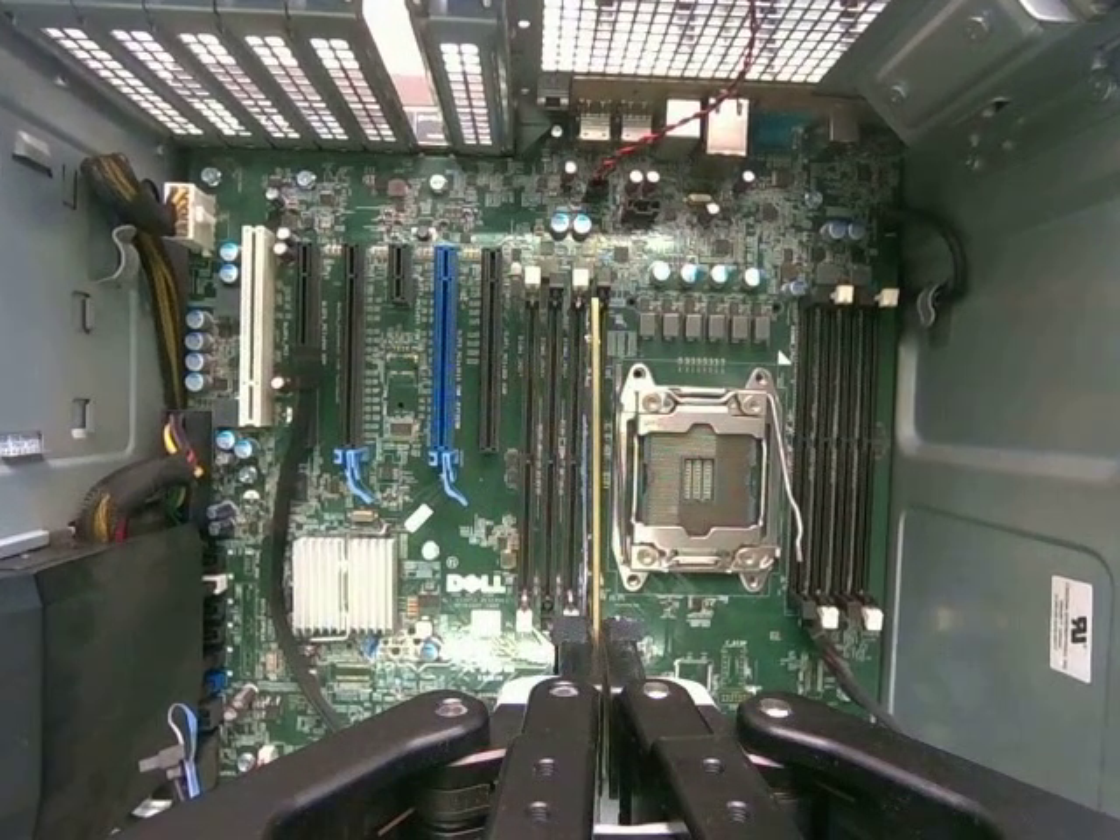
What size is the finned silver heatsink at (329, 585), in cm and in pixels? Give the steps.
Real size ≈ 4.6 cm
Opposite edges: (293, 585), (396, 585)
Size in pixels = 396 − 293 = 103 px
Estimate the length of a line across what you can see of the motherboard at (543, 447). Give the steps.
Real size ≈ 30.4 cm
Opposite edges: (216, 462), (889, 433)
Size in pixels = √((889 − 216)² + (462 − 433)²) = 674 px
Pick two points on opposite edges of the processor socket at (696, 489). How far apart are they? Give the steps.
Real size ≈ 8.4 cm
Opposite edges: (694, 572), (699, 389)
Size in pixels = √((699 − 694)² + (572 − 389)²) = 183 px
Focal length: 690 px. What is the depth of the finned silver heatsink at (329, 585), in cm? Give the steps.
Depth = focal length × real size / size in pixels = 690 × 4.6 / 103 = 30.8 cm
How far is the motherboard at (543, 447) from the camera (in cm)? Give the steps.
Depth = focal length × real size / size in pixels = 690 × 30.4 / 674 = 31.1 cm
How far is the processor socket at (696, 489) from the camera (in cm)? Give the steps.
Depth = focal length × real size / size in pixels = 690 × 8.4 / 183 = 31.7 cm
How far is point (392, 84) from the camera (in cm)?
24.4
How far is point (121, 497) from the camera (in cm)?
24.0
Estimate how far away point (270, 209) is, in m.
0.306
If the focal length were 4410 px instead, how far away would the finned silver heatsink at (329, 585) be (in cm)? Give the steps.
Depth = focal length × real size / size in pixels = 4410 × 4.6 / 103 = 197.0 cm
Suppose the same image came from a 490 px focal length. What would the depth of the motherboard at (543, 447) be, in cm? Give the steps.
Depth = focal length × real size / size in pixels = 490 × 30.4 / 674 = 22.1 cm
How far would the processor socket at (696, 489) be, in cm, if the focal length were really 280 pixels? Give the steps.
Depth = focal length × real size / size in pixels = 280 × 8.4 / 183 = 12.9 cm
